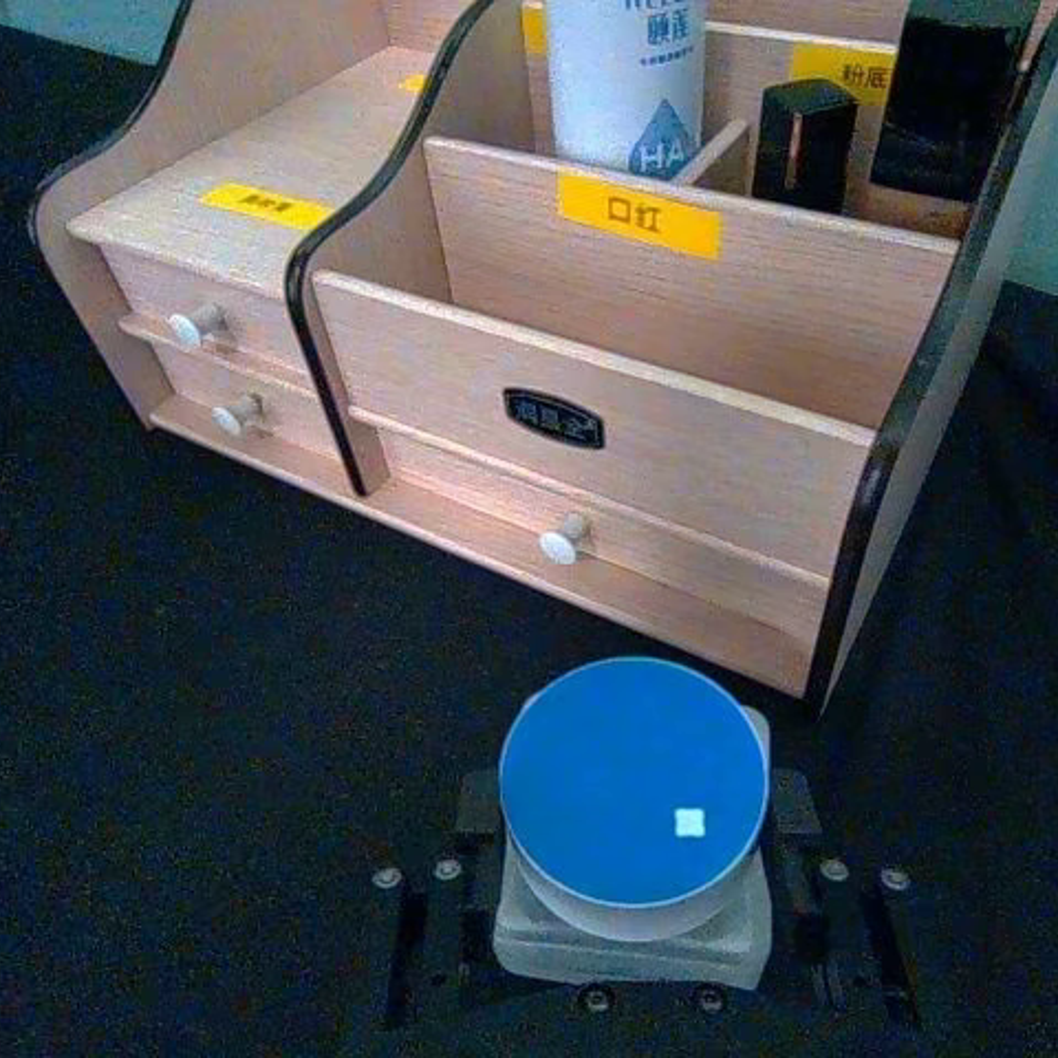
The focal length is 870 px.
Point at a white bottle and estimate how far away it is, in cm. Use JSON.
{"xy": [627, 56], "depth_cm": 22.5}
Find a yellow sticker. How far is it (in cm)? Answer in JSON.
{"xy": [622, 210], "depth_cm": 24.1}
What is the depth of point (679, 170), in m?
0.25
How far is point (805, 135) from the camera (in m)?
0.22
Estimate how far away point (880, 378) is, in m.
0.23
